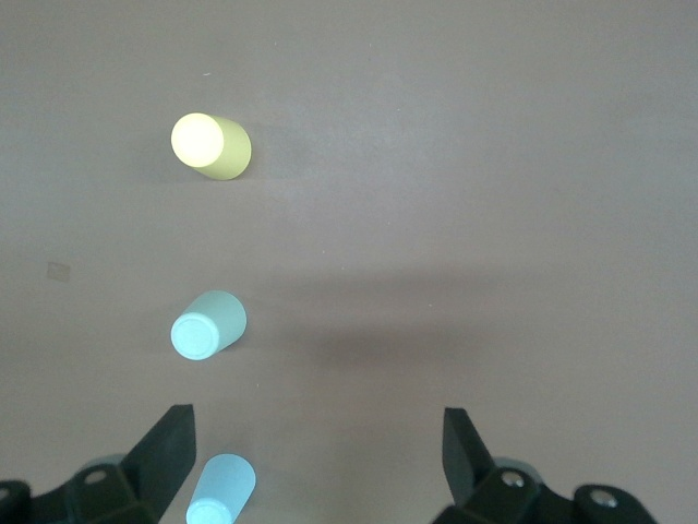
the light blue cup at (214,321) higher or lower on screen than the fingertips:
higher
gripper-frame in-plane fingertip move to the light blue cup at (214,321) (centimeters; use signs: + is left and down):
[14.3, 4.3]
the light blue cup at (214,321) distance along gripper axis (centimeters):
31.6
